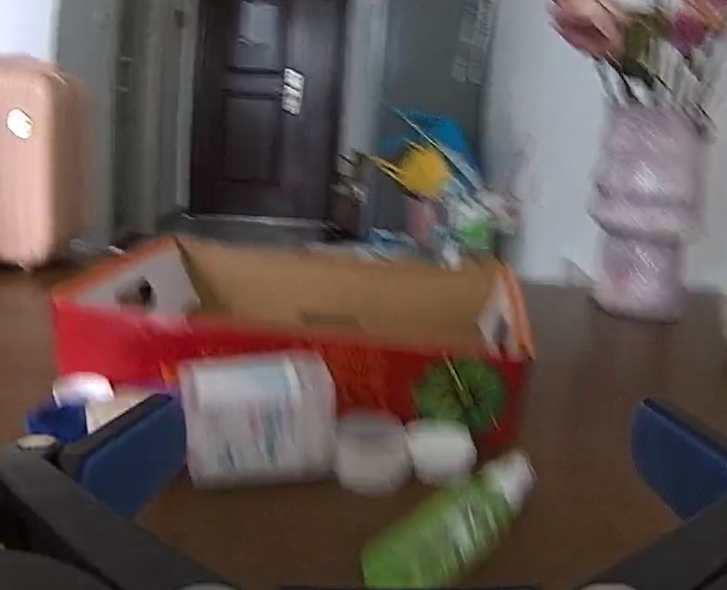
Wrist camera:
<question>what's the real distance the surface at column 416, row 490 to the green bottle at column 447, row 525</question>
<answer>About 8.0cm.</answer>
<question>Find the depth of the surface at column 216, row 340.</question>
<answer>About 44.2cm.</answer>
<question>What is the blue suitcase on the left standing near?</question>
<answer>The suitcase is pink, not blue.</answer>
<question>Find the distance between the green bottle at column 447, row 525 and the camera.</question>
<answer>About 30.6cm.</answer>
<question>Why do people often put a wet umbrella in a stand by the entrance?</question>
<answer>It lets the water drip off in one place instead of wetting the floor.</answer>
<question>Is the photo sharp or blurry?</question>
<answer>Blurry</answer>
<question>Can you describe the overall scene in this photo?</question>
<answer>An open box sits on a brown surface with several bottles and small containers in front of it, between the jaws of a gripper. Behind it are a dark door, a pink suitcase, a vase of flowers and a pile of colourful items. The whole view is somewhat blurred.</answer>
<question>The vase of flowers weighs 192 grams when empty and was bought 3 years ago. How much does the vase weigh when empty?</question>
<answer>The vase weighs 192 grams when empty.</answer>
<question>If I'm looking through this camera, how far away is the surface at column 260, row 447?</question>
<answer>About 37.1cm.</answer>
